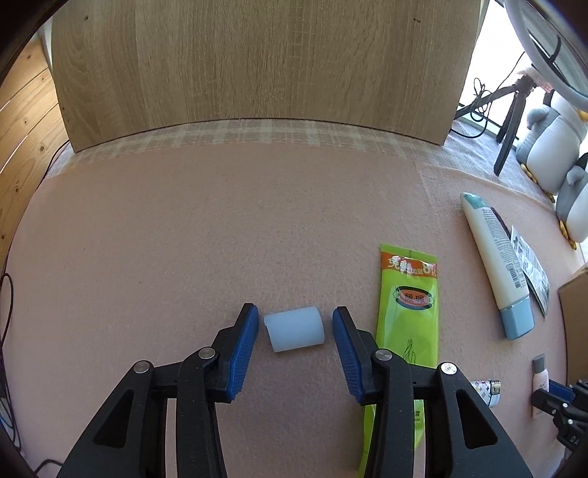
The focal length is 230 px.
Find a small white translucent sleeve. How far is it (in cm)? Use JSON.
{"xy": [294, 329], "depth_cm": 11.4}
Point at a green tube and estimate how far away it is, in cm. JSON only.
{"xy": [410, 313], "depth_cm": 12.0}
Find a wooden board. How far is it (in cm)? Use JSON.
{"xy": [257, 63], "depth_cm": 16.6}
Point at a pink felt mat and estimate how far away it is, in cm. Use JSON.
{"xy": [184, 239], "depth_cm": 14.6}
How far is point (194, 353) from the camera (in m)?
0.075
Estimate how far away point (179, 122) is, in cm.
21.1
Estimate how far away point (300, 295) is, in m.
0.134
